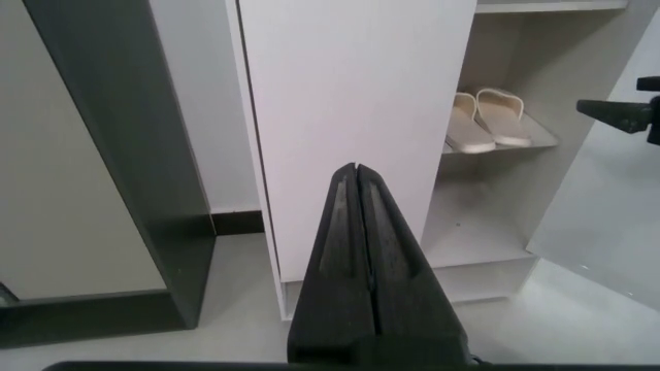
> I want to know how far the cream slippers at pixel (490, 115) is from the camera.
Approx. 0.678 metres.
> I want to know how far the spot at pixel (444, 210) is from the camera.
Approx. 0.775 metres.
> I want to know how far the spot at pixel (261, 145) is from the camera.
Approx. 0.464 metres.
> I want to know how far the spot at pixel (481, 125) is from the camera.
Approx. 0.661 metres.
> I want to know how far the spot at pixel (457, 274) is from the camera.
Approx. 0.772 metres.
